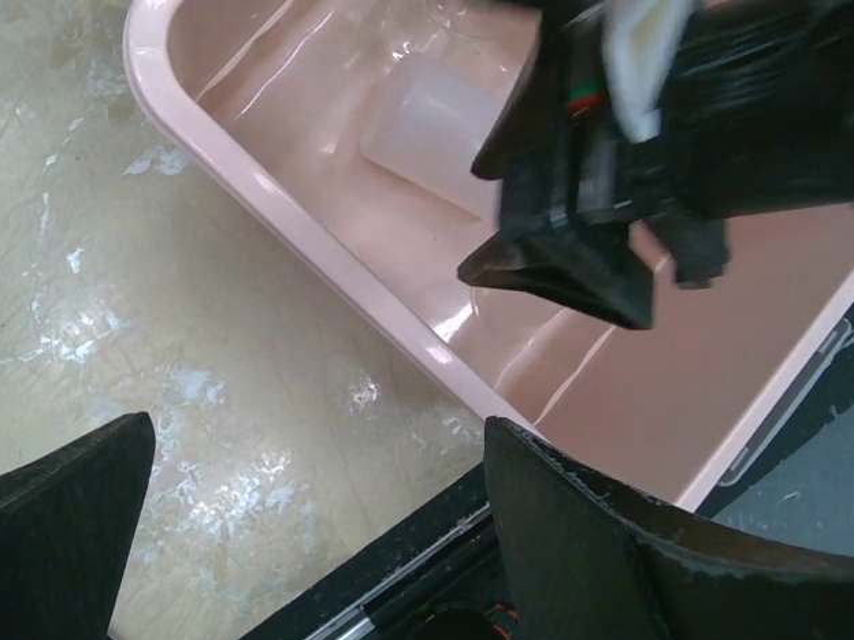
<question>Is the pink tub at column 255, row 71 at a distance of less than 20 inches from the tips of the gripper fingers? (yes/no)</question>
<answer>Yes</answer>
